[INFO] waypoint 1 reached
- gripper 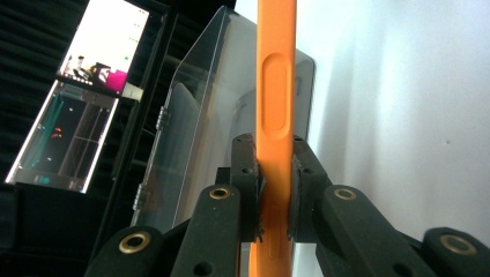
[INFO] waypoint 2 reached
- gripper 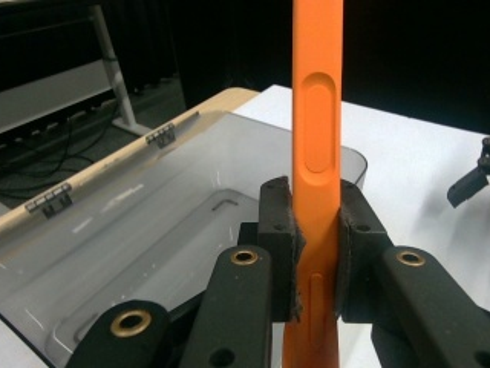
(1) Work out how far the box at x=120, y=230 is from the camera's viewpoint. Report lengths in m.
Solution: Around 0.349 m
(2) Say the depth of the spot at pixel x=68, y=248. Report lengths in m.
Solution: Around 0.281 m
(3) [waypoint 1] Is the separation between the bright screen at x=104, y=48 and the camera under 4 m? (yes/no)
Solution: Yes
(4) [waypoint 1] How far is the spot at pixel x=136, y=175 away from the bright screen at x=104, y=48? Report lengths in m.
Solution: Around 0.810 m
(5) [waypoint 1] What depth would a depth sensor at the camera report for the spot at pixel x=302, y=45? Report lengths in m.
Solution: Around 0.269 m
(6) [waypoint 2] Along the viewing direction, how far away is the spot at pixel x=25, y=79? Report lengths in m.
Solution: Around 1.487 m
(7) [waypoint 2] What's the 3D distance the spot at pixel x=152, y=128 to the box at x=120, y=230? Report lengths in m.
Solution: Around 1.610 m
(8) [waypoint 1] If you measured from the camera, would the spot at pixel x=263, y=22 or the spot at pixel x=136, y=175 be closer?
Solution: The spot at pixel x=263, y=22
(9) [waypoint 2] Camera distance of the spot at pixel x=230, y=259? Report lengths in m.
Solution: Around 0.073 m
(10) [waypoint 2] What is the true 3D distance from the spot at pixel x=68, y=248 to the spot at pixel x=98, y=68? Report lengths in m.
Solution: Around 1.645 m
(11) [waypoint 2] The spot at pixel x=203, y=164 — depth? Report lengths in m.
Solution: Around 0.360 m
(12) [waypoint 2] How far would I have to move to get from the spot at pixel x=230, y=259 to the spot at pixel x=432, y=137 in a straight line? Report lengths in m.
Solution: Around 0.474 m
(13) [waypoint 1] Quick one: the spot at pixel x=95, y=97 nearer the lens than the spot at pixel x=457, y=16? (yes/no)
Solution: No
